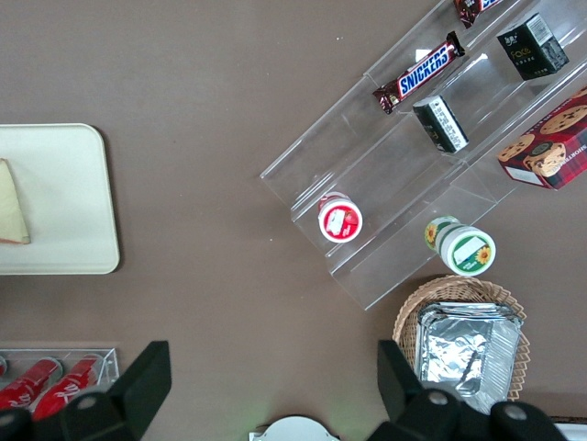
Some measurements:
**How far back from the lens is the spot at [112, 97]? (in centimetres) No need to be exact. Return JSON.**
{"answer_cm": 58}

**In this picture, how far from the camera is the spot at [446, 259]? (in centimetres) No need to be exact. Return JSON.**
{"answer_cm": 39}

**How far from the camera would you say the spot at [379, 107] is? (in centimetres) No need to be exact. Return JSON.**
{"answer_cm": 57}

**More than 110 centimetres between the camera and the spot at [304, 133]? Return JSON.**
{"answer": false}

